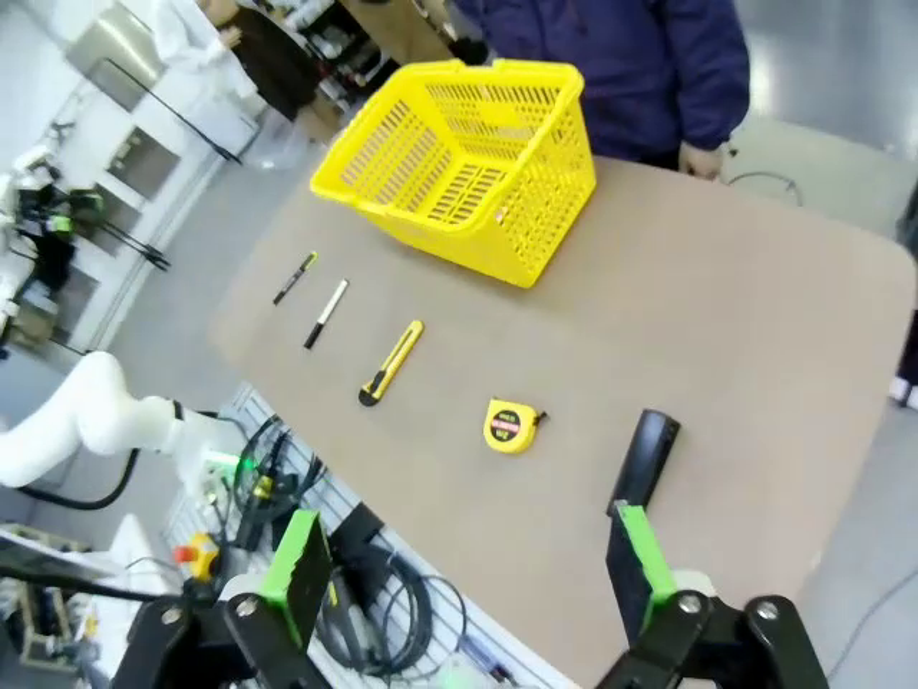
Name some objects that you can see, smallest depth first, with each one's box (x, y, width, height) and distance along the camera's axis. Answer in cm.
yellow tape measure: [483, 398, 65, 56], 59.0 cm
yellow utility knife: [359, 320, 66, 86], 73.4 cm
yellow plastic basket: [311, 60, 284, 227], 81.7 cm

